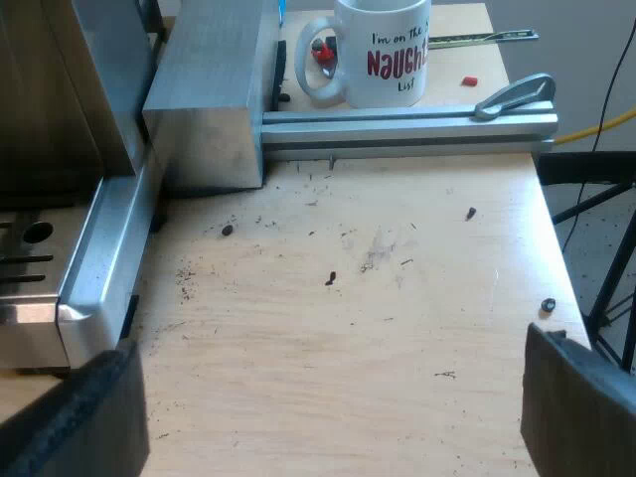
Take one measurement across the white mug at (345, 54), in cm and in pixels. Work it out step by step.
True span ≈ 11.8 cm
Opposite edges: (295, 54), (427, 54)
Span in pixels = 427 − 295 = 132 px
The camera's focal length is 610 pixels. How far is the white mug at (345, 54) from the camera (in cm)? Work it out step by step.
Distance = focal length × true span / span in pixels = 610 × 11.8 / 132 = 54.5 cm
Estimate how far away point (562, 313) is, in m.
0.395
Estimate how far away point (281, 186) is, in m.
0.502
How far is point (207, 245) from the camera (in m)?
0.459
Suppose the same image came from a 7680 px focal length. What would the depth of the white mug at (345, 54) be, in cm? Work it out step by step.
Distance = focal length × true span / span in pixels = 7680 × 11.8 / 132 = 686.5 cm
